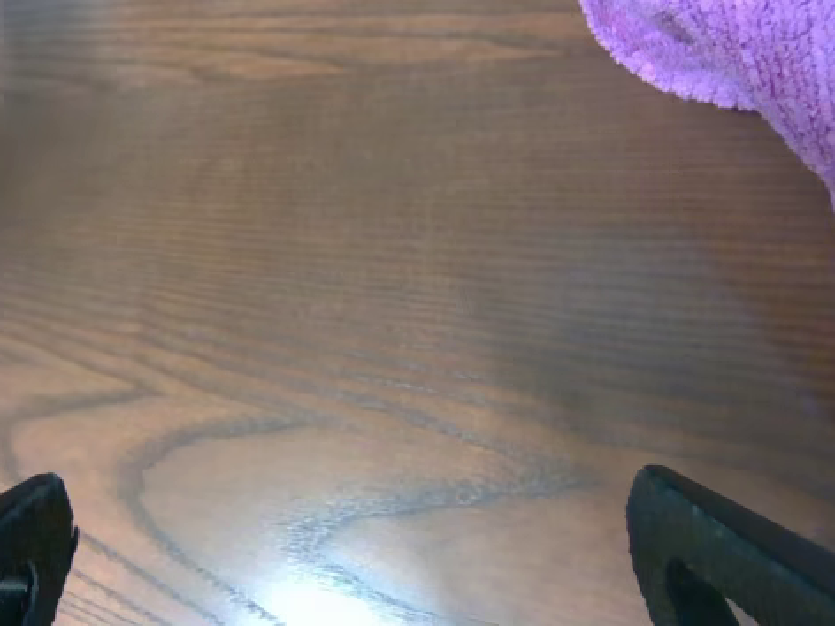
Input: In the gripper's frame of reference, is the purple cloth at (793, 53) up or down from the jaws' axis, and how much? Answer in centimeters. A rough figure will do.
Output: up by 7 cm
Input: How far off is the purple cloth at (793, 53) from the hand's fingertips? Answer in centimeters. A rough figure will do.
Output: approximately 17 cm
